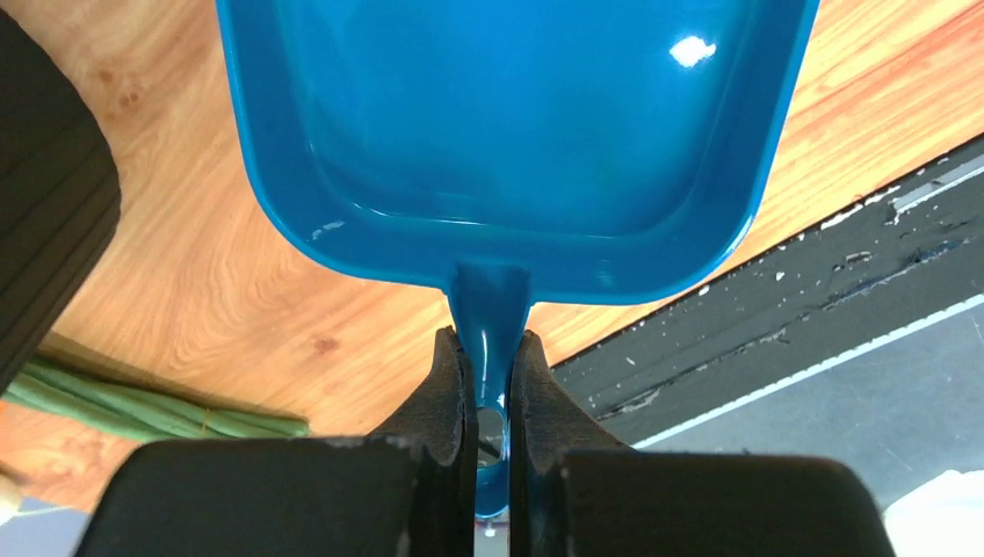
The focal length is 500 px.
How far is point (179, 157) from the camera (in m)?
0.23
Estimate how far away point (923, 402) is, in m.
0.39
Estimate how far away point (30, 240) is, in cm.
18.2
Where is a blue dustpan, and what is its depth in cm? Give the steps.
Location: (511, 150)
Opposite edges: (262, 205), (757, 205)
Size in the image = 757 - 262 = 495 px
Real size ≈ 11.2 cm
Distance = focal length * real size / size in the image = 500 * 11.2 / 495 = 11.3 cm
